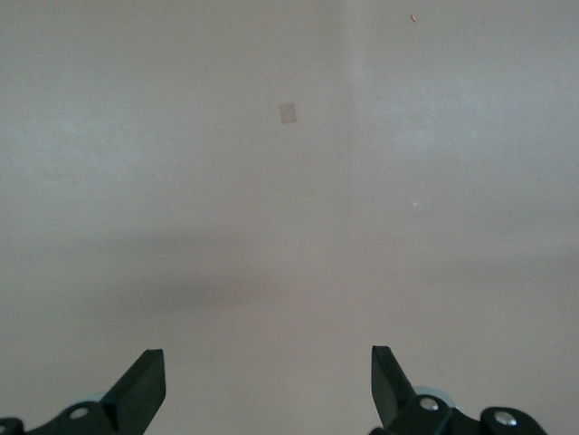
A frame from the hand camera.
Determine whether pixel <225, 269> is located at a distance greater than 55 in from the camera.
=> No.
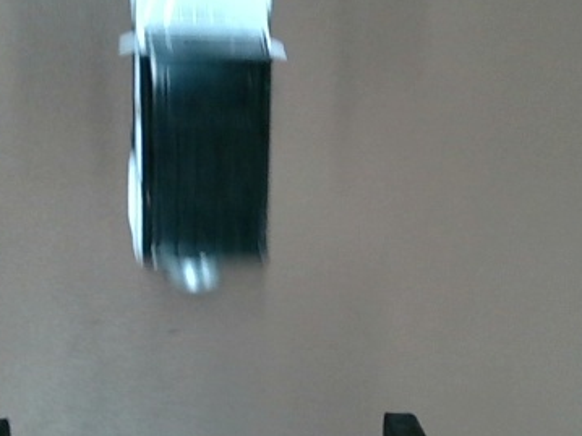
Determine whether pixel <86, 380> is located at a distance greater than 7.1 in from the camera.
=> Yes.
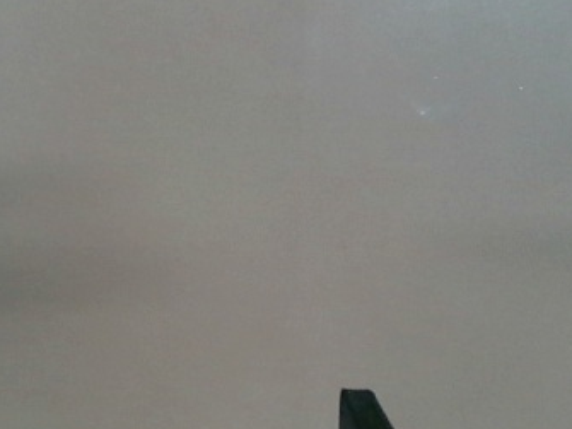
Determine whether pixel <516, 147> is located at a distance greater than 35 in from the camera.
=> No.
